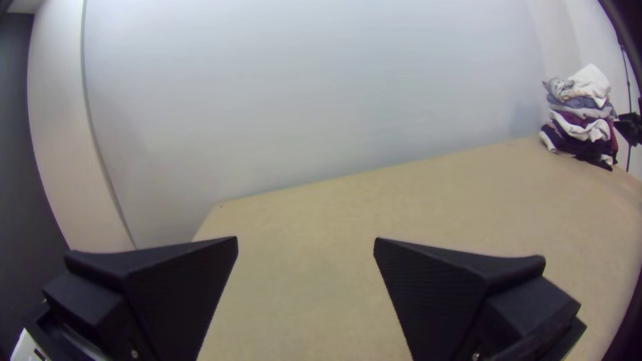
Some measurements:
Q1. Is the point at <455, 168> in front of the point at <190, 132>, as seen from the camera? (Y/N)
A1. Y.

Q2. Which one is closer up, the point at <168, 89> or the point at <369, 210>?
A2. The point at <369, 210>.

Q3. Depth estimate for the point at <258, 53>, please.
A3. 47.3 cm.

